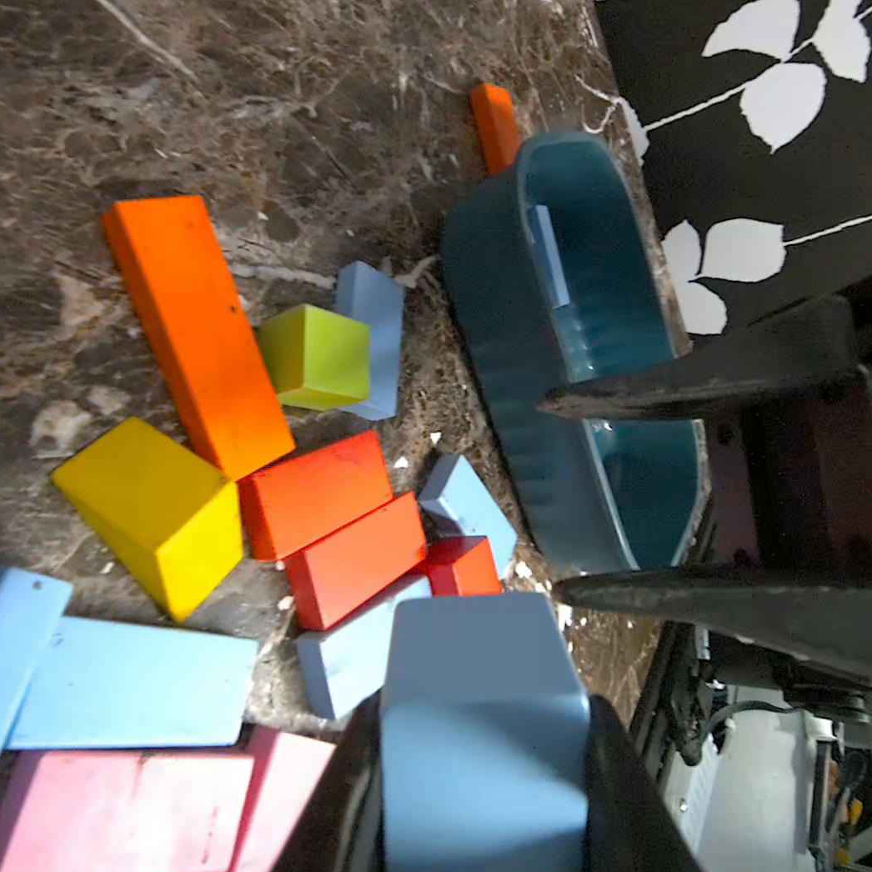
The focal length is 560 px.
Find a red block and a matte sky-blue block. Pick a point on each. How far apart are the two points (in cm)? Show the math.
Red block: at (354, 563), depth ≈ 21.7 cm
Matte sky-blue block: at (127, 684), depth ≈ 15.1 cm
Difference in the image plane ≈ 5.0 cm
Depth difference = 21.7 - 15.1 = 6.6 cm
Straight-line distance = √(difference in the image plane² + depth difference²) = √(5.0² + 6.6²) = 8.3 cm
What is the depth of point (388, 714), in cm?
7.3
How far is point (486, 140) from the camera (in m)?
0.362
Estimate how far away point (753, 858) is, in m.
0.541
